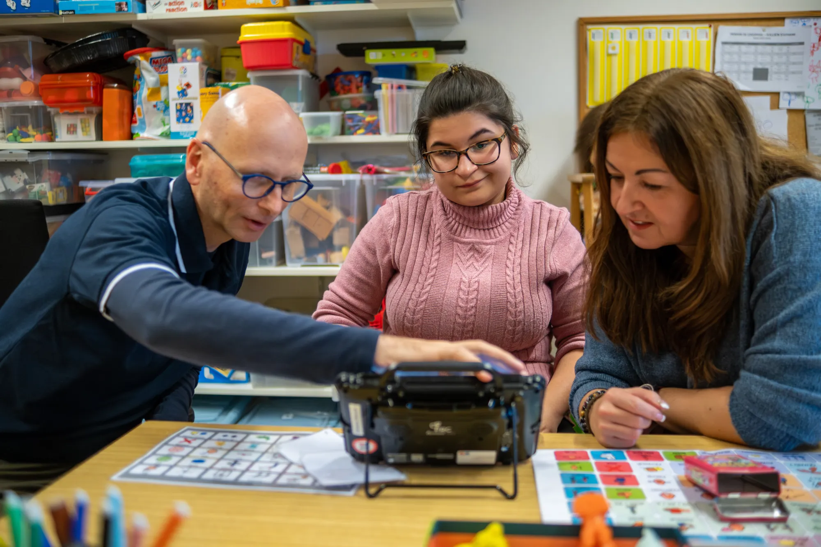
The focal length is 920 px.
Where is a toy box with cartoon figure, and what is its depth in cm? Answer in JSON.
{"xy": [184, 98], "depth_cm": 251.9}
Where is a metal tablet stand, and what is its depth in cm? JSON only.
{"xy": [469, 487], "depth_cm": 125.8}
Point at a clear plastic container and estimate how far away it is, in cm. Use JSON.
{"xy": [322, 222], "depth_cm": 248.1}
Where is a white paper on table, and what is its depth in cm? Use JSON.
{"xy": [332, 460], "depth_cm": 132.0}
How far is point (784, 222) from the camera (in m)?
1.34
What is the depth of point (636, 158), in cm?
137.0
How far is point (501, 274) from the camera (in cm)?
172.5
